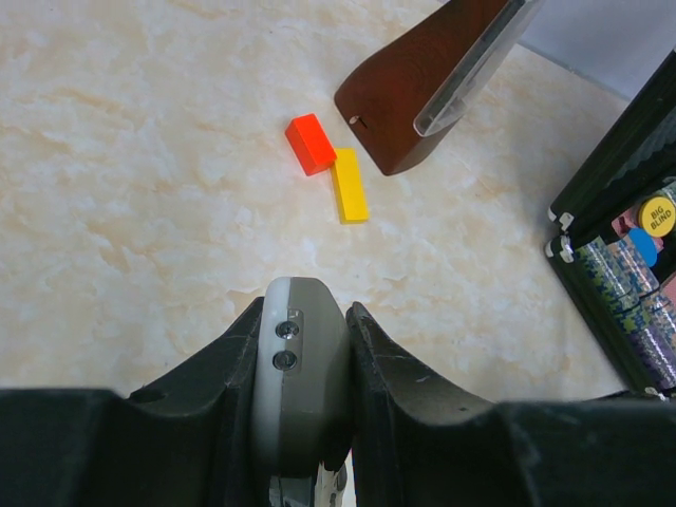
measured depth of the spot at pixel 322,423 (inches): 4
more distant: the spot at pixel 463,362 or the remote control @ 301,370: spot at pixel 463,362
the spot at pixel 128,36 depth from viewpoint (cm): 41
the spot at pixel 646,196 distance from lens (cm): 60
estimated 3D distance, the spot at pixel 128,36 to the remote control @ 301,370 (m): 0.43
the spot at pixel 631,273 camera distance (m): 0.53
